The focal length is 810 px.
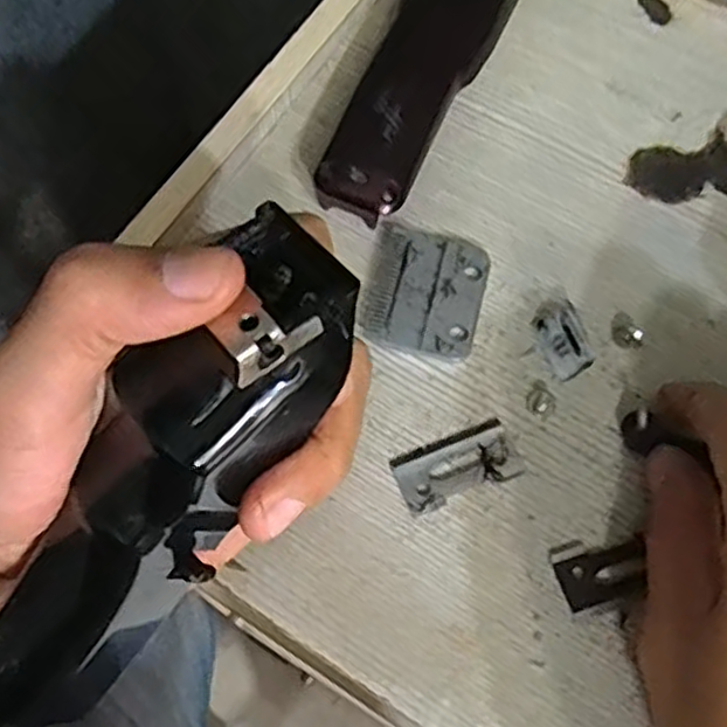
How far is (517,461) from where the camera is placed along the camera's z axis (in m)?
0.267

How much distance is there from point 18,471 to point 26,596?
0.054 meters

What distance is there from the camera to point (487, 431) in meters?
0.269

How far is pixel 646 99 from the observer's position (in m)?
0.324

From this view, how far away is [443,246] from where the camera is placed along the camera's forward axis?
295 millimetres

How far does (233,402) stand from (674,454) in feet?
0.471

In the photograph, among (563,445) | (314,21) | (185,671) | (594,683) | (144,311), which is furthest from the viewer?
(185,671)

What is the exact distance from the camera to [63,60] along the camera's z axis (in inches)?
21.75

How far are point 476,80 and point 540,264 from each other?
81mm

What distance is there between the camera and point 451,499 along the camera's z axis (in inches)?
10.32

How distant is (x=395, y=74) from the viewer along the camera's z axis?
30.8 cm

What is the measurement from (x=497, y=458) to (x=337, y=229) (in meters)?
0.103

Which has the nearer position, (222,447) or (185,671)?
(222,447)

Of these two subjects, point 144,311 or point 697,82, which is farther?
point 697,82

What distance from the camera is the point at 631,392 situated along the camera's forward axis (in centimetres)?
27.8

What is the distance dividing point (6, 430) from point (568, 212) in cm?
21.2

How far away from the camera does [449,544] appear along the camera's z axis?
25.7 cm

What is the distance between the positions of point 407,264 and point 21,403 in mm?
153

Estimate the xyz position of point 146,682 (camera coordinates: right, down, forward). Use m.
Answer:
(-0.156, 0.230, 0.568)

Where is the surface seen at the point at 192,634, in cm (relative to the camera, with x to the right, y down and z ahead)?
(-13.7, 21.7, 63.3)

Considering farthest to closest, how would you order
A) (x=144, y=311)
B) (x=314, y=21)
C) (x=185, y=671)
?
(x=185, y=671) > (x=314, y=21) > (x=144, y=311)

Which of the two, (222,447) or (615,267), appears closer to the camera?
(222,447)

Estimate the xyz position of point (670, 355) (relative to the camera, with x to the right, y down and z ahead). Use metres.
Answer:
(0.104, -0.002, 0.282)
